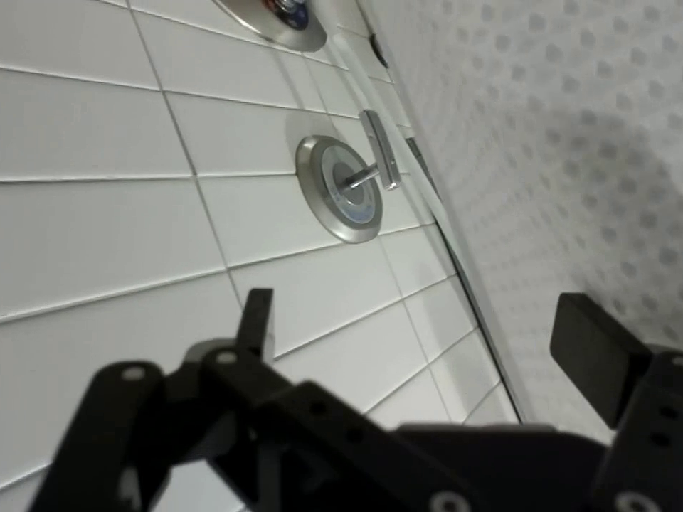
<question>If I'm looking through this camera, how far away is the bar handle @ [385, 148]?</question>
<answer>487 mm</answer>
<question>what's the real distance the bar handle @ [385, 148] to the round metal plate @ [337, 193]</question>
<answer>60 mm</answer>
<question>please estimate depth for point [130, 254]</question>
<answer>308 mm</answer>
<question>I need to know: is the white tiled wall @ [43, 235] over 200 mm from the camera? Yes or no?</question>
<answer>yes</answer>
